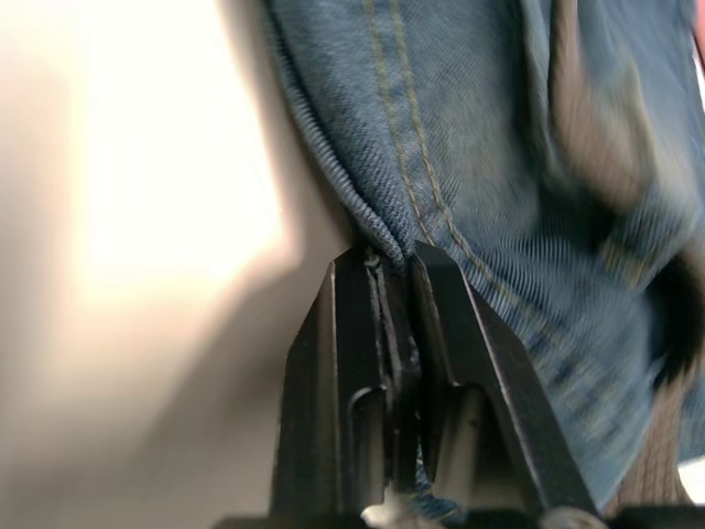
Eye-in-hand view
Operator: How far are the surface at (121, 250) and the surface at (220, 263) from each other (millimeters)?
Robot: About 17 mm apart.
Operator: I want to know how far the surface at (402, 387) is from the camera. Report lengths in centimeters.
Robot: 6.3 cm, roughly.
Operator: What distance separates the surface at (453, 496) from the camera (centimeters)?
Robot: 6.4 cm.
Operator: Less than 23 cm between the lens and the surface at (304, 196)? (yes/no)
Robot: yes
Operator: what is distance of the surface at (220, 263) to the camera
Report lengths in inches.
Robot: It's roughly 3.2 in from the lens.
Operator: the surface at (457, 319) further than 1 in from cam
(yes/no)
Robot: yes
